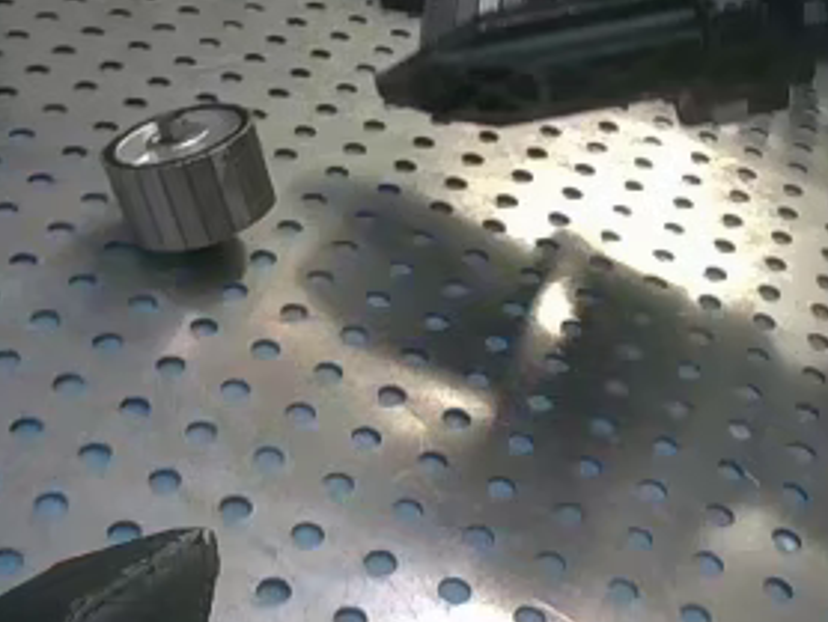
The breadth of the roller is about 1.4 in.
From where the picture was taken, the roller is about 10.2 in away.
